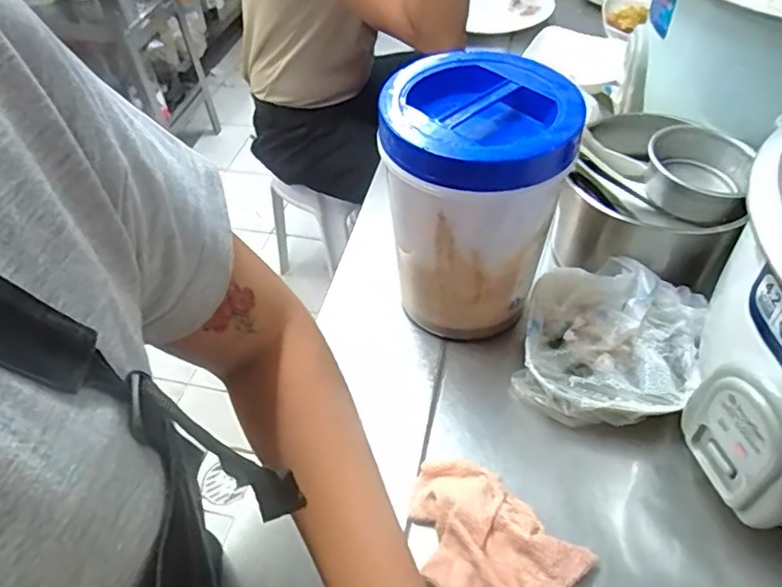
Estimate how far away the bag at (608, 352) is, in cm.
55.6
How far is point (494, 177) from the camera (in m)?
0.479
